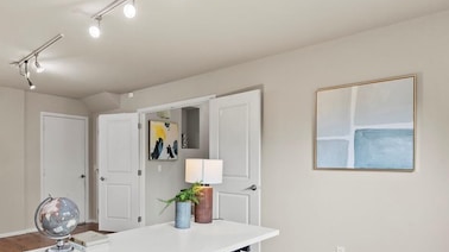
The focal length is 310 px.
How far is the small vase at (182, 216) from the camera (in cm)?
219.7
